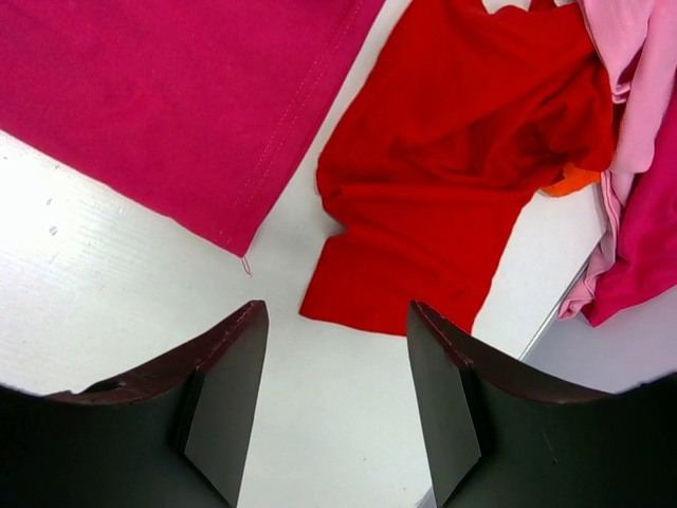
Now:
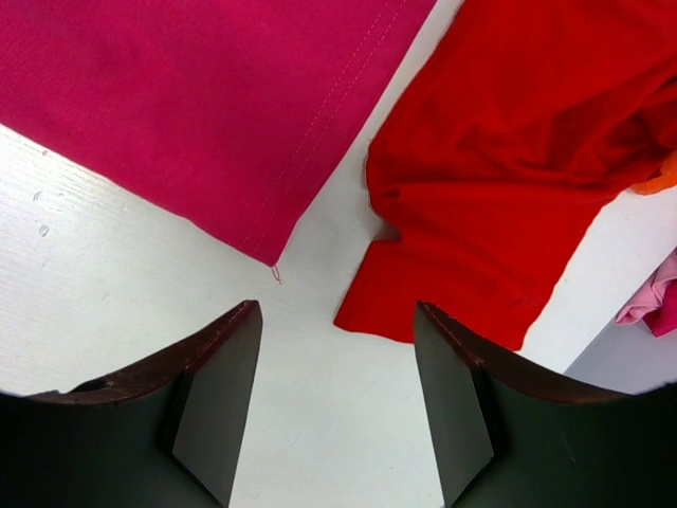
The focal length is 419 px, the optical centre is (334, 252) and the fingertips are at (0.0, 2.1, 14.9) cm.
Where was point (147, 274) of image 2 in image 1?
[137, 268]
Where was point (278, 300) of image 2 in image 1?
[249, 291]
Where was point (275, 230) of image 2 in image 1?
[244, 226]
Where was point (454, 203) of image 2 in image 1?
[391, 202]
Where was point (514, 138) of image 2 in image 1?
[436, 149]
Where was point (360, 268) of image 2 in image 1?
[319, 262]
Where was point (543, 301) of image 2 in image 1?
[484, 291]
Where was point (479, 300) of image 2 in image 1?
[426, 290]
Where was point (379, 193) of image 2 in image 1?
[328, 195]
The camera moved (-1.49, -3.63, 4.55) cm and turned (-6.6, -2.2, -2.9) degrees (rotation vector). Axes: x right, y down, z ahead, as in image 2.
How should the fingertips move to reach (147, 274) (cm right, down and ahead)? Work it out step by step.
Same point in image 1: (137, 268)
Lens distortion: small
Without the rotation = (137, 268) rotated by (6.6, 2.2, 2.9) degrees = (156, 210)
Shift in y = 210 - 274 = -64 px
Pixels from centre = 210 - 252 = -42 px
Depth = (focal length × move down - pixels from centre × move ahead) / shift = (419 × (-3.63) - (-42) × 4.55) / (-64) = (-1520.97 - (-191.1)) / (-64) = -1329.87 / (-64) = 20.8 cm
Right of the camera = (x - centre x) × depth / focal length = (147 - 334) × 20.8 / 419 = -9.3 cm
Down from the camera = (y - centre y) × depth / focal length = (274 - 252) × 20.8 / 419 = 1.1 cm
From the fingertips = (right, down, depth) - fingertips = (-9.3, 1.1, 20.8) - (0.0, 2.1, 14.9) = (-9.3, -1.0, 5.9) cm
Would the fingertips close on that exact spot? no
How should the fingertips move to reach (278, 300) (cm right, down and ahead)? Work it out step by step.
Same point in image 1: (249, 291)
Lens distortion: small
Without the rotation = (249, 291) rotated by (6.6, 2.2, 2.9) degrees = (265, 239)
Shift in y = 239 - 300 = -61 px
Pixels from centre = 239 - 252 = -13 px
Depth = (focal length × move down - pixels from centre × move ahead) / shift = (419 × (-3.63) - (-13) × 4.55) / (-61) = (-1520.97 - (-59.15)) / (-61) = -1461.82 / (-61) = 24.0 cm
Right of the camera = (x - centre x) × depth / focal length = (278 - 334) × 24.0 / 419 = -3.2 cm
Down from the camera = (y - centre y) × depth / focal length = (300 - 252) × 24.0 / 419 = 2.7 cm
From the fingertips = (right, down, depth) - fingertips = (-3.2, 2.7, 24.0) - (0.0, 2.1, 14.9) = (-3.2, 0.6, 9.1) cm
Would the fingertips close on that exact spot? no
